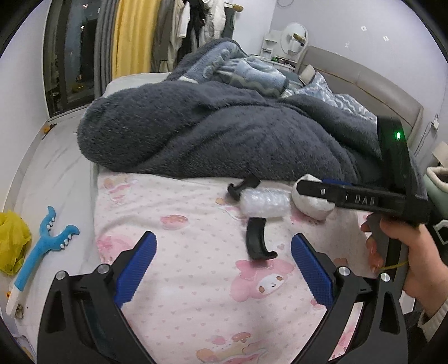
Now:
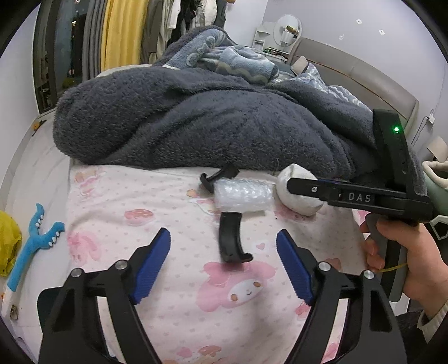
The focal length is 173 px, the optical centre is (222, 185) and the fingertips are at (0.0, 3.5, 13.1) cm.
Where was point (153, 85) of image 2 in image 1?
[183, 101]
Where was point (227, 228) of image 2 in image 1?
[253, 231]
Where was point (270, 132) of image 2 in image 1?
[286, 146]
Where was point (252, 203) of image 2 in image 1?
[273, 210]
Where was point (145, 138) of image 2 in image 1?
[176, 150]
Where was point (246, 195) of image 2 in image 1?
[268, 202]
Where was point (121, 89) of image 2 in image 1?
[153, 103]
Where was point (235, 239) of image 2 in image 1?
[260, 240]
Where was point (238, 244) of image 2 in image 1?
[263, 244]
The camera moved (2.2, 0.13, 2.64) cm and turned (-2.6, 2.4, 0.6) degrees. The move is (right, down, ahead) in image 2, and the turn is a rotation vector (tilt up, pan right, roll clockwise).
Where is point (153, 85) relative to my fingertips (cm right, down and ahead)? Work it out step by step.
Match in image 1: (183, 101)
Lens distortion: too large to triangulate
Depth by eye ≈ 17.1 cm
Right of the camera ≈ -8.4 cm
Down from the camera ≈ -12.2 cm
Offset = (right, down, depth) − fingertips = (-8.4, -12.2, 17.1) − (0.0, 3.5, 13.1) = (-8.4, -15.7, 4.0) cm
If I closed now, would that point be between the fingertips? no
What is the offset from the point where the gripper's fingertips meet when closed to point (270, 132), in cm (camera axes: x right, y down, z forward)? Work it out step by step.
Match in image 1: (286, 146)
Lens distortion: small
Without the rotation = (286, 146) rotated by (2.6, -2.4, -0.6) degrees = (278, 138)
Shift in x = 278 − 270 = 8 px, too small to triangulate
Depth by eye ≈ 22.4 cm
Right of the camera ≈ 6.6 cm
Down from the camera ≈ -7.4 cm
Offset = (right, down, depth) − fingertips = (6.6, -7.4, 22.4) − (0.0, 3.5, 13.1) = (6.6, -10.9, 9.3) cm
If I closed now, would that point be between the fingertips? no
